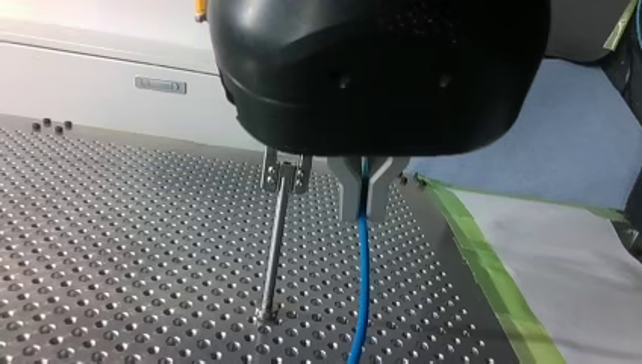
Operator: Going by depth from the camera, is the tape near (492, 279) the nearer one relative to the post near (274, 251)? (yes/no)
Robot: no
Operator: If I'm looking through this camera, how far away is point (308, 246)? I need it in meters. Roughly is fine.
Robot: 0.47
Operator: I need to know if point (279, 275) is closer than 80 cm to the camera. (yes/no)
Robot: yes
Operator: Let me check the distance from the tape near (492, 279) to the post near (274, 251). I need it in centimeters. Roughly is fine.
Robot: 25
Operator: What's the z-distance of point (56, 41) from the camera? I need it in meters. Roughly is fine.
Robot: 1.07
